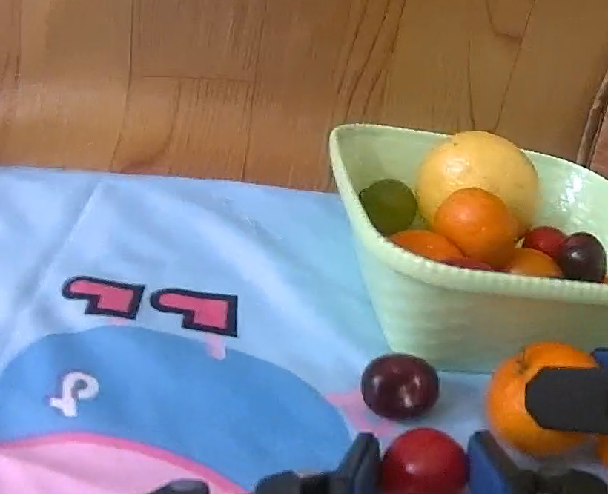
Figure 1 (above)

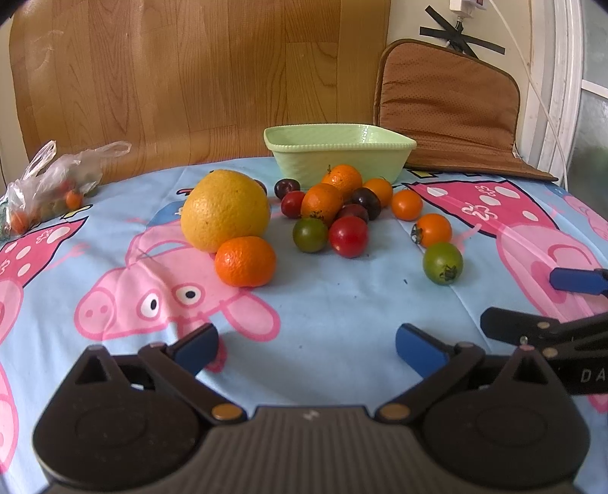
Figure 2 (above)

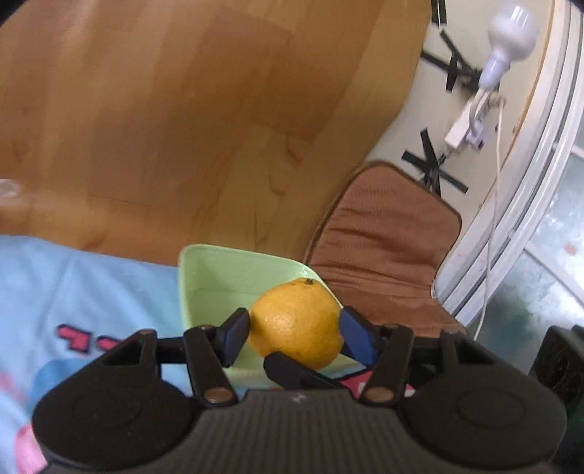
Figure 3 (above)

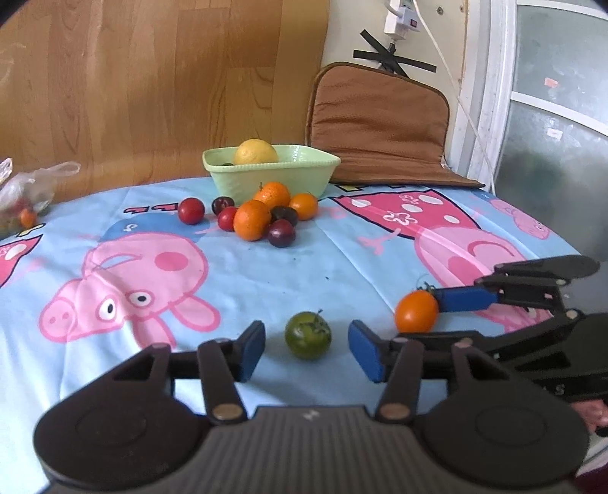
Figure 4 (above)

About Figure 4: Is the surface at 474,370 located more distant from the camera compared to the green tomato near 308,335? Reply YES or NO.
NO
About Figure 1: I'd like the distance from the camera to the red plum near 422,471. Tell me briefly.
13.6cm, roughly.
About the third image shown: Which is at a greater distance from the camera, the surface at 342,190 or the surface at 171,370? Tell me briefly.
The farther one is the surface at 342,190.
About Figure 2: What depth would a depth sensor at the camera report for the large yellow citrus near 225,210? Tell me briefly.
Estimated at 17.7cm.
